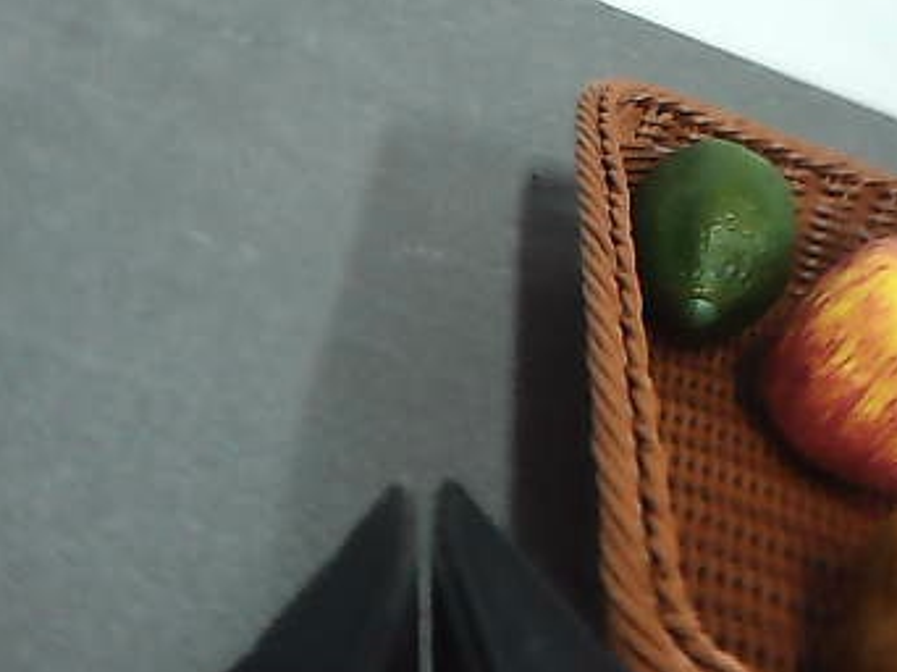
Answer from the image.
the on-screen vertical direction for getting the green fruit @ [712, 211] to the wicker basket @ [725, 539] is down
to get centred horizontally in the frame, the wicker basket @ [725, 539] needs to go left.
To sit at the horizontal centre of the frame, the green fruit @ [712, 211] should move left.
